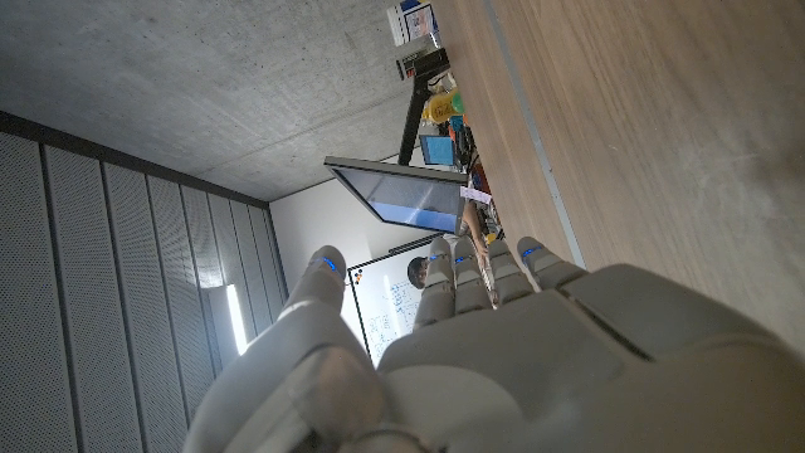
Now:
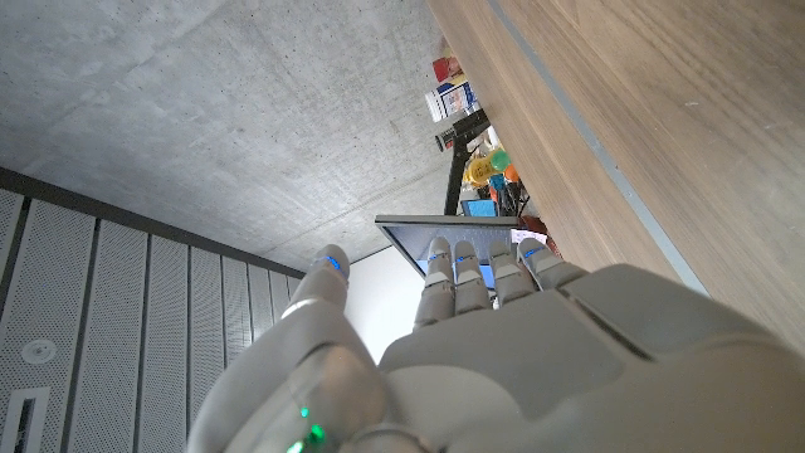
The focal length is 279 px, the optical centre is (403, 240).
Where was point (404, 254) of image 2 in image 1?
[358, 197]
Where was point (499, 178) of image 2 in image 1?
[459, 119]
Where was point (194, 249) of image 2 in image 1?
[110, 167]
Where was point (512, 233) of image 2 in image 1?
[461, 189]
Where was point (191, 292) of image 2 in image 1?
[113, 216]
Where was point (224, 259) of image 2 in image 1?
[150, 179]
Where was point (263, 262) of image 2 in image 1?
[199, 183]
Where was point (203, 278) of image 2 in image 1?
[125, 200]
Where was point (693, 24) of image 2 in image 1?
[628, 78]
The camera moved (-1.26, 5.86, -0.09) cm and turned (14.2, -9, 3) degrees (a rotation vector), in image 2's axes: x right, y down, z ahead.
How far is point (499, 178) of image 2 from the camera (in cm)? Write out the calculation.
In image 1: (459, 119)
Lens distortion: small, but non-square pixels can throw off triangulation
Depth by eye: about 125.4 cm
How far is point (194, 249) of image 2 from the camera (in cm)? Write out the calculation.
In image 1: (110, 167)
Lens distortion: small
Without the rotation = (110, 167) rotated by (-14.2, 9, -3) degrees = (194, 255)
Shift in y = 255 - 249 = 6 px, too small to triangulate
Depth by eye: about 159.3 cm
